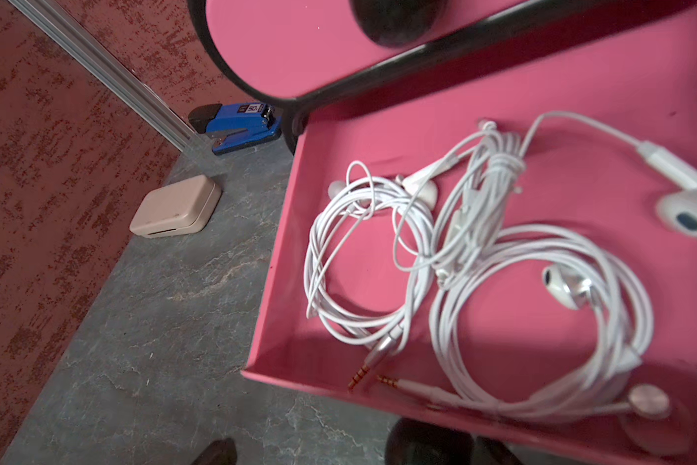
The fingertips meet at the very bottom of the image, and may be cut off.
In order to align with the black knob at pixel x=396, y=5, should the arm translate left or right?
Right.
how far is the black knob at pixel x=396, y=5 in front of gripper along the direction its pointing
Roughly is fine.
~5 centimeters.
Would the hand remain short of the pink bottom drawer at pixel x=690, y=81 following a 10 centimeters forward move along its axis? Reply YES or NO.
NO.
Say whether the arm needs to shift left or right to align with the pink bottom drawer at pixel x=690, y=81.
Right.
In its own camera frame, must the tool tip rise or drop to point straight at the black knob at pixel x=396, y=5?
Up.
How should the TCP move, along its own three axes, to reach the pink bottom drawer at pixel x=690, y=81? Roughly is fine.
11 centimeters right / 9 centimeters up / 6 centimeters forward.
